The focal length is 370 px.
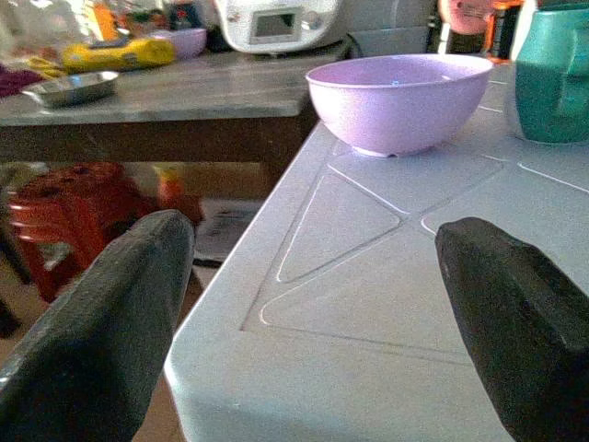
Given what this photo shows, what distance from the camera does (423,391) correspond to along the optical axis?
11.9 cm

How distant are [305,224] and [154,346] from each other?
15.4 centimetres

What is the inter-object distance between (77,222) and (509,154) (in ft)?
3.11

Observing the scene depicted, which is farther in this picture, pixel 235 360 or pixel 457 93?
pixel 457 93

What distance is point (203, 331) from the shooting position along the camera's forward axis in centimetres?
15.3

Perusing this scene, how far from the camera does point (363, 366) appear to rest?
0.426 feet

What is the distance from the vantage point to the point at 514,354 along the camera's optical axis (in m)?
0.07

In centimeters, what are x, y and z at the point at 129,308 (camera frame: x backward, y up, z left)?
(-6.4, -1.6, 2.9)

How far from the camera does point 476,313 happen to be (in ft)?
0.27

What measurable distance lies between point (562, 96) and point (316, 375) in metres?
0.27

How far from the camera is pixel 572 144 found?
28.7 centimetres

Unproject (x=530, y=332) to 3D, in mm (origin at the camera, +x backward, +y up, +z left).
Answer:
(-64, -20, -40)

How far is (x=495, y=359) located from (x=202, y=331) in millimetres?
113

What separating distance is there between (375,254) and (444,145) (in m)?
0.17

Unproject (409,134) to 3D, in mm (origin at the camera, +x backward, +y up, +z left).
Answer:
(-276, 60, -84)

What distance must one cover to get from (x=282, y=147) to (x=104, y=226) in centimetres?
64.0

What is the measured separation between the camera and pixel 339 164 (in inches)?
11.71

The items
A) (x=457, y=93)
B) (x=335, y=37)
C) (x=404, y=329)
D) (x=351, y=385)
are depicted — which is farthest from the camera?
(x=335, y=37)

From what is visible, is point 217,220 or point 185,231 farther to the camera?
point 217,220

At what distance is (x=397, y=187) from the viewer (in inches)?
9.96

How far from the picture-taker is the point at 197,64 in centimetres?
87.1

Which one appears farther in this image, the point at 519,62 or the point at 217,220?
the point at 217,220

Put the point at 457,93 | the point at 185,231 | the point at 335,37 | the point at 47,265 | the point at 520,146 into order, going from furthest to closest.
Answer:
the point at 47,265
the point at 335,37
the point at 520,146
the point at 457,93
the point at 185,231
